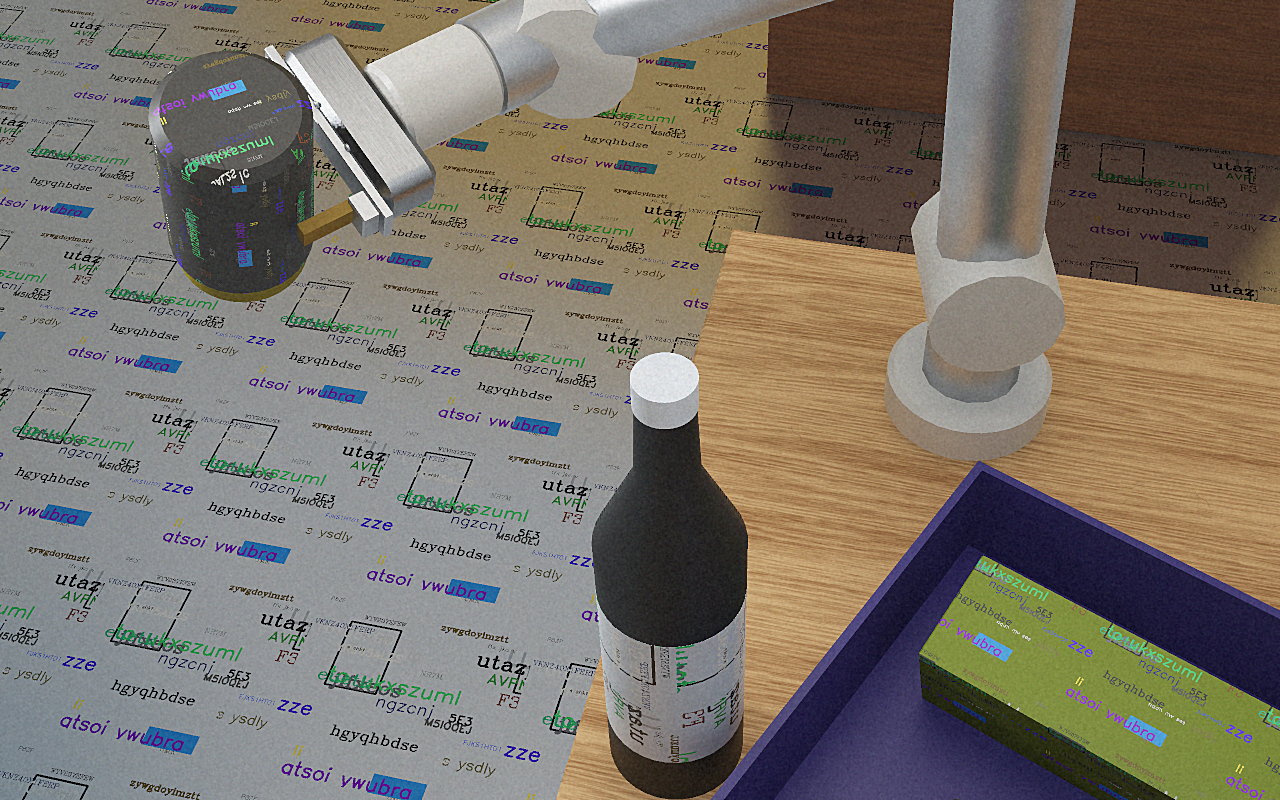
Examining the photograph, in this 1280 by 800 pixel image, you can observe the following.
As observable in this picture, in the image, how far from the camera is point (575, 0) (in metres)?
0.972

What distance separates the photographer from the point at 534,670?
193.6 cm

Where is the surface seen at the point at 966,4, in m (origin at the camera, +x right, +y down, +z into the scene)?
(0.170, -0.206, 0.843)

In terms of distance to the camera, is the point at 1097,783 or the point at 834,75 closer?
the point at 1097,783

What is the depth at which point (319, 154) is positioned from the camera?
102.83 inches

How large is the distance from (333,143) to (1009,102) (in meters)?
0.384

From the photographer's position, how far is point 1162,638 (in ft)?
3.109

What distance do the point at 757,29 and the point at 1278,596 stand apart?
78.20 inches

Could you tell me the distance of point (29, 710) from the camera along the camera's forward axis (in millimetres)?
1922

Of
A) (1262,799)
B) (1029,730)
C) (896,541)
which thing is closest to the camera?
(1262,799)

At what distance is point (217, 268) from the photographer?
941 millimetres

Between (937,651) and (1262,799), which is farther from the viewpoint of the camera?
(937,651)

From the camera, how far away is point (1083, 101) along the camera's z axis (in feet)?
8.329

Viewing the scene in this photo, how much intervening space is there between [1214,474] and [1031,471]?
116mm

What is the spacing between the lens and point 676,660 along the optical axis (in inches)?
31.38

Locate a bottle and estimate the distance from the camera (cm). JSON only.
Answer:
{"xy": [671, 598], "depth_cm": 76.1}

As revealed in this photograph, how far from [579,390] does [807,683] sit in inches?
55.21

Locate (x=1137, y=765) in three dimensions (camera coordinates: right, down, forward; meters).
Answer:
(0.254, 0.187, 0.829)
